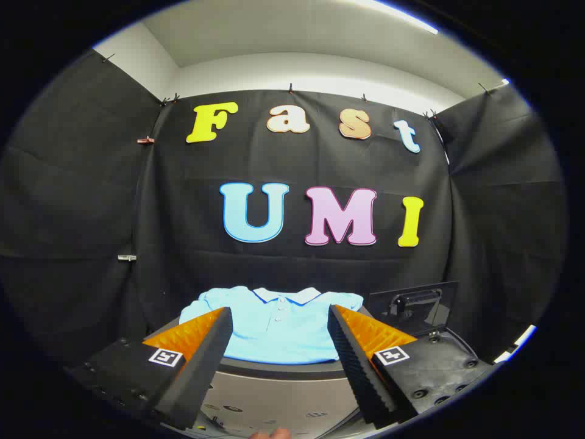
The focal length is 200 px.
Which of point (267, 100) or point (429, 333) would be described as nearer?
point (429, 333)

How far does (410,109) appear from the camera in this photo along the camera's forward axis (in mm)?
1047

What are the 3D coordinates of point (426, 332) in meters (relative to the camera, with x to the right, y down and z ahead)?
(0.460, 0.423, 0.447)

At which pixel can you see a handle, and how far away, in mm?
(415, 305), 468 mm

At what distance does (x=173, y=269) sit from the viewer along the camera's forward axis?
877 millimetres

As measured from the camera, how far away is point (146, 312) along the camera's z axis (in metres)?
0.796

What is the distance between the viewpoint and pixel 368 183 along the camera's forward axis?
970 mm

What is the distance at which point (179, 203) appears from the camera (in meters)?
0.896

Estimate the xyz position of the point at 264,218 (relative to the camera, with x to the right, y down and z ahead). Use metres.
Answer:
(-0.132, -0.005, 0.924)

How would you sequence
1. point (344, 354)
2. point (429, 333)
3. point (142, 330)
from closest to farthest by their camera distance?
point (344, 354), point (429, 333), point (142, 330)

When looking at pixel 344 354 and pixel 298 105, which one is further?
pixel 298 105

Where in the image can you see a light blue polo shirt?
(277, 328)

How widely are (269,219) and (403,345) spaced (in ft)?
2.879

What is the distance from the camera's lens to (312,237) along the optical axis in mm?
938

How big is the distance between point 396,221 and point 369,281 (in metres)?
0.385

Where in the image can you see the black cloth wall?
(70, 213)

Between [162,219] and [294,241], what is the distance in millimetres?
693

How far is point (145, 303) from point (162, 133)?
3.787 ft

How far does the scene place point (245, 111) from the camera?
954 mm

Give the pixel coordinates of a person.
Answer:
[275, 438]

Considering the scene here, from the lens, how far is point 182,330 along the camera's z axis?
88 millimetres
